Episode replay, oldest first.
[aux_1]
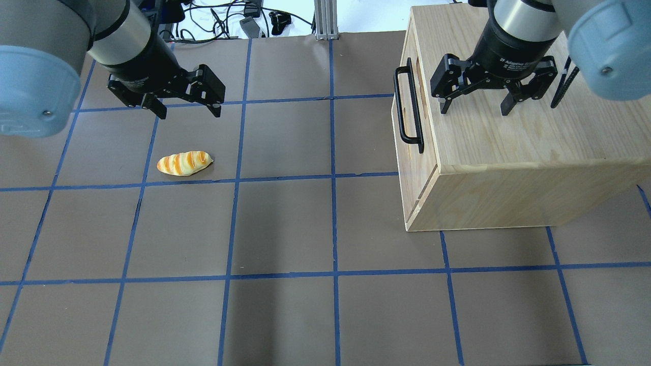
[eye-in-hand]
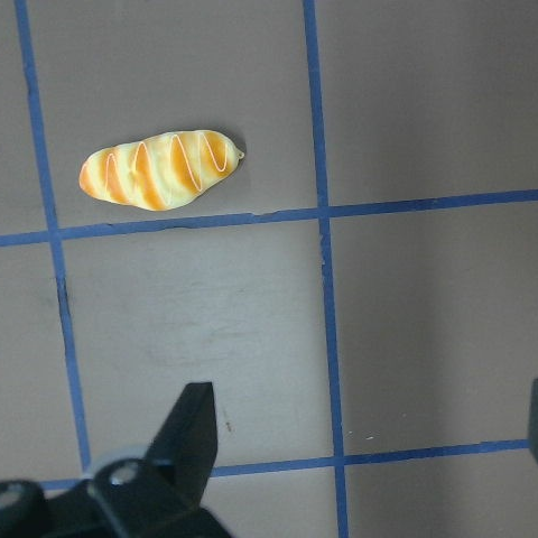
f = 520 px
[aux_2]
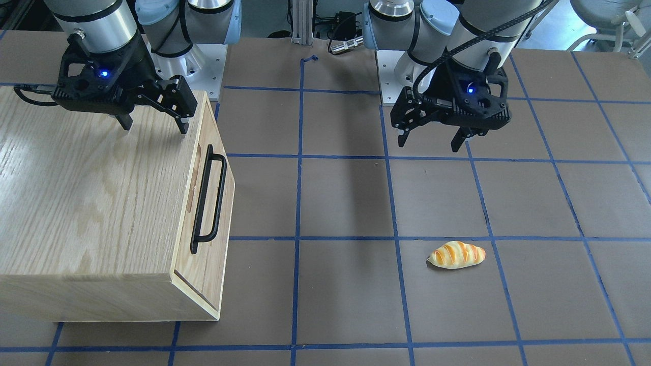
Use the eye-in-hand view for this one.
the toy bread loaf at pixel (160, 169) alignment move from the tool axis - 15.8 cm to the left, 6.1 cm up
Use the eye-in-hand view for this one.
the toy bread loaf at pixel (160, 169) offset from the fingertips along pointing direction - 27.6 cm
